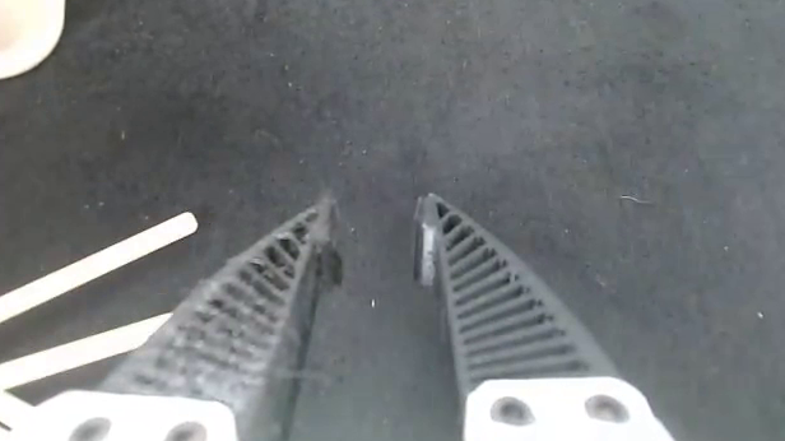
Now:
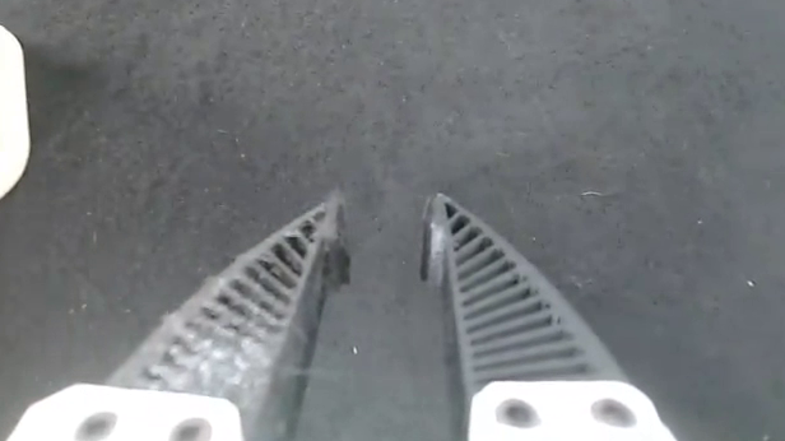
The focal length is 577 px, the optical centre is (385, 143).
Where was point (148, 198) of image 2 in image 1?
[185, 106]
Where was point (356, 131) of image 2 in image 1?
[410, 86]
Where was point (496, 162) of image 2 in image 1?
[544, 147]
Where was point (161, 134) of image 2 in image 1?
[208, 43]
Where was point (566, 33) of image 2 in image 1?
[636, 34]
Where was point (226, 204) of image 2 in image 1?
[266, 130]
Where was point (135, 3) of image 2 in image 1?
out of view
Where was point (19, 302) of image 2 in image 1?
[33, 185]
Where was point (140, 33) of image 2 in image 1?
out of view
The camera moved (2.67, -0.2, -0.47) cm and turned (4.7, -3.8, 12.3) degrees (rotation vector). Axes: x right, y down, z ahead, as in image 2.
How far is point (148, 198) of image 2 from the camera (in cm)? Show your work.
Match in image 1: (185, 106)
Lens distortion: small
With the camera's turn undone = (185, 106) rotated by (-4.7, 3.8, -12.3) degrees = (228, 192)
Disparity in x = 228 - 148 = 80 px
Pixels from centre = 228 - 385 = -157 px
Depth = (focal length · move right - pixels from centre · move ahead) / disparity = (577 · 2.67 - (-157) · (-0.47)) / 80 = (1540.59 - 73.79) / 80 = 1466.8 / 80 = 18.3 cm
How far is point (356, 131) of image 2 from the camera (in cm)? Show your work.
Match in image 1: (410, 86)
Lens distortion: small
With the camera's turn undone = (410, 86) rotated by (-4.7, 3.8, -12.3) degrees = (440, 125)
Disparity in x = 440 - 356 = 84 px
Pixels from centre = 440 - 385 = 55 px
Depth = (focal length · move right - pixels from centre · move ahead) / disparity = (577 · 2.67 - 55 · (-0.47)) / 84 = (1540.59 - (-25.85)) / 84 = 1566.44 / 84 = 18.6 cm
